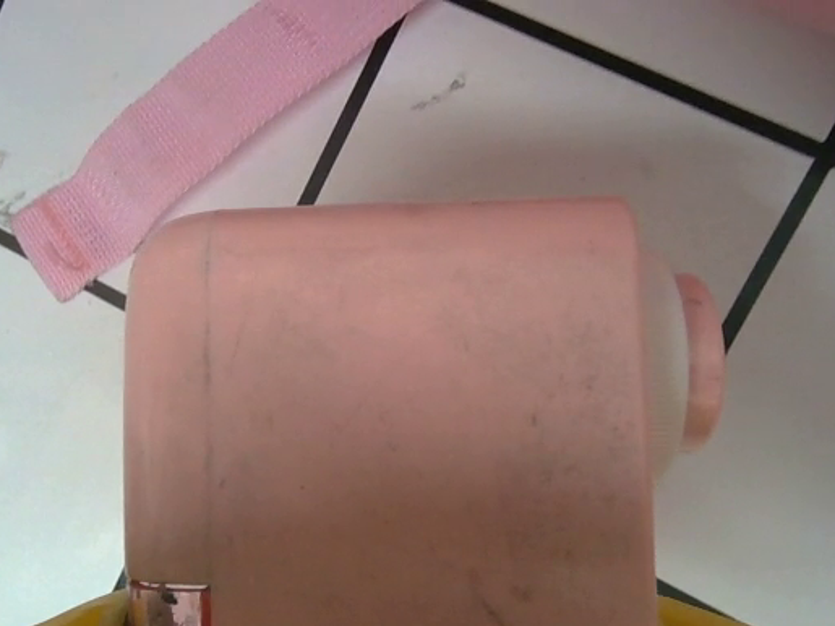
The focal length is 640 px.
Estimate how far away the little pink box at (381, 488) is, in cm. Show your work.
Real span ≈ 5.8 cm
Edge pixels: (125, 488), (652, 488)
Span in the image = 652 - 125 = 527 px
Depth = focal length × real span / span in the image = 640 × 5.8 / 527 = 7.0 cm
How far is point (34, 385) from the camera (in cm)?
16.8
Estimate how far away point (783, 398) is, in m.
0.139
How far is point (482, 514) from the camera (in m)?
0.068
